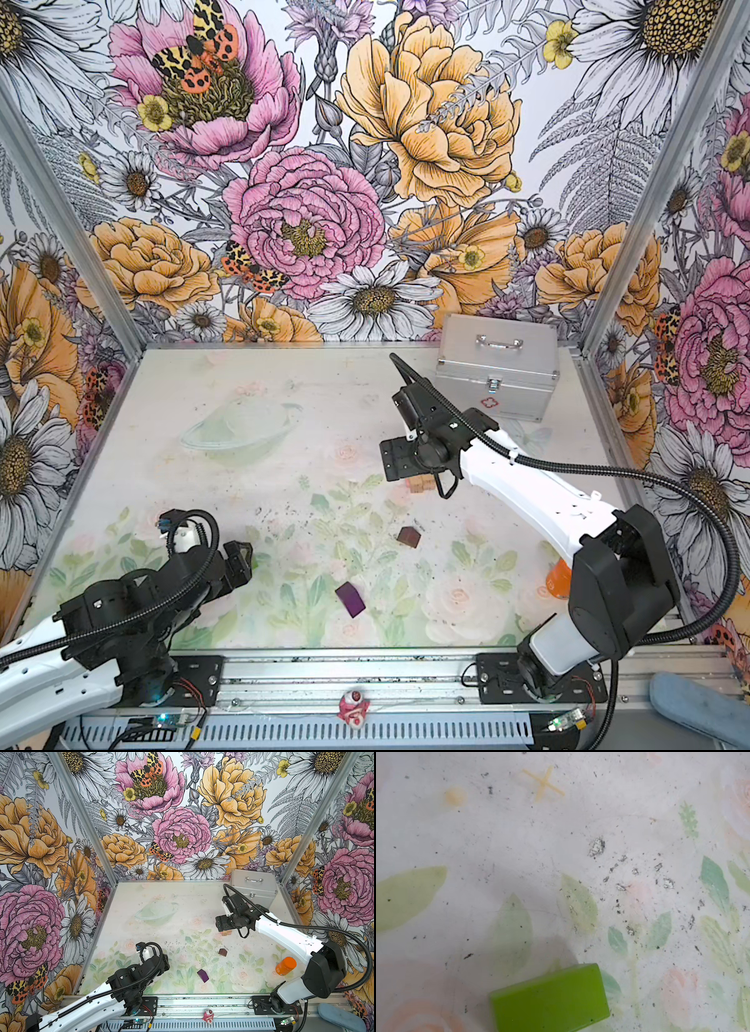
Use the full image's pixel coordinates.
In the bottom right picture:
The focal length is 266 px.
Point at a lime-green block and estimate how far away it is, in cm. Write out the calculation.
Pixel: (549, 1010)
Opposite edges: (495, 1027), (604, 991)
Apparent span = sqrt((604 - 495)^2 + (1027 - 991)^2) = 115 px
True span: about 6.0 cm
Depth = focal length * true span / apparent span = 266 * 6.0 / 115 = 13.9 cm
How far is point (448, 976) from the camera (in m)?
0.15
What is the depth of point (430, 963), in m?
0.15
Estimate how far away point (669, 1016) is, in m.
0.20
